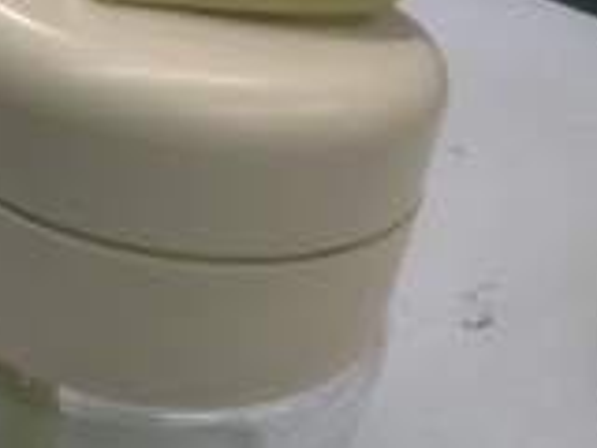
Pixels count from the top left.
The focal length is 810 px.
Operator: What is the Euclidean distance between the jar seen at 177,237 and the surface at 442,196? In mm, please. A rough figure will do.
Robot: That's roughly 257 mm.
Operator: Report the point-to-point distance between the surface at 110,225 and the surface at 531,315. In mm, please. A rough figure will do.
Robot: It's about 215 mm.
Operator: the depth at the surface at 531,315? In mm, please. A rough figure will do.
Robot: About 286 mm.
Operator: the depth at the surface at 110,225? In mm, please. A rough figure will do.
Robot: Looks like 97 mm.
